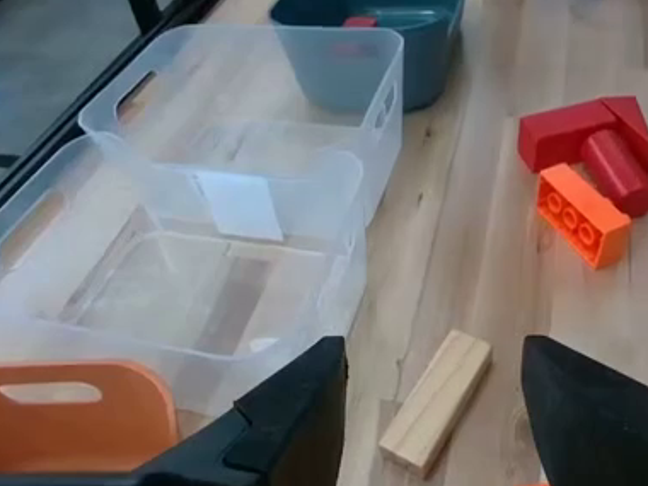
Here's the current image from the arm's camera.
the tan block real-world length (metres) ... 0.08
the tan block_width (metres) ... 0.03
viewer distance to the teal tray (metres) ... 0.59
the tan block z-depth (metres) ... 0.28
